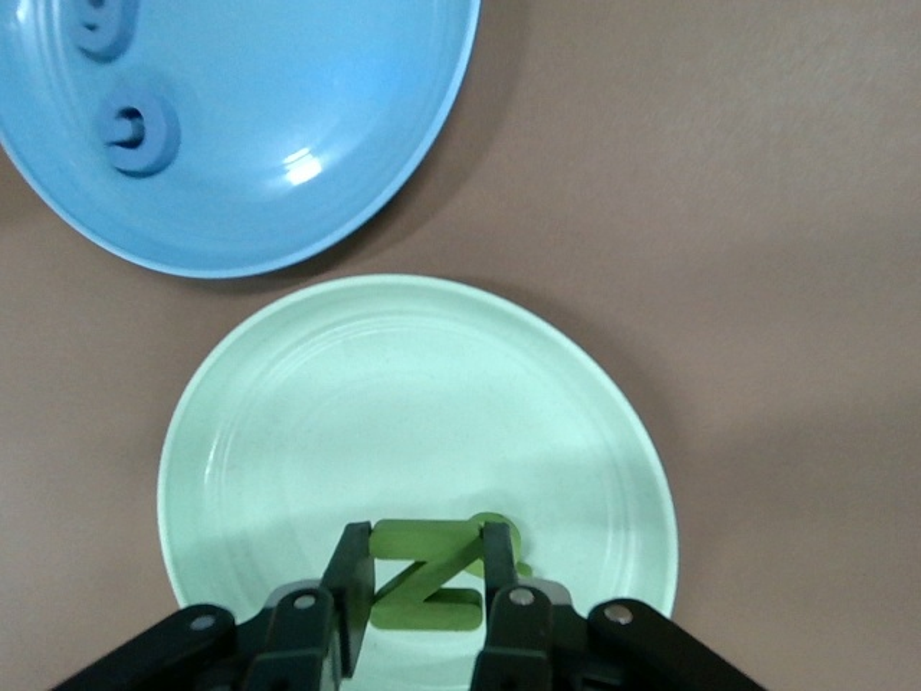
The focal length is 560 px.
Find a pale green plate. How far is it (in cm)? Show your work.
Location: (371, 396)
Opposite edges: (165, 448), (650, 442)
Size in the image = sqrt((650 - 165)**2 + (448 - 442)**2) = 485 px
Physical size ~ 18.5 cm
Depth = focal length * physical size / size in the image = 560 * 18.5 / 485 = 21.4 cm
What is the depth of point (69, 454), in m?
0.27
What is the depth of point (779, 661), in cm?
21.6
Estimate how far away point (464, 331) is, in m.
0.21
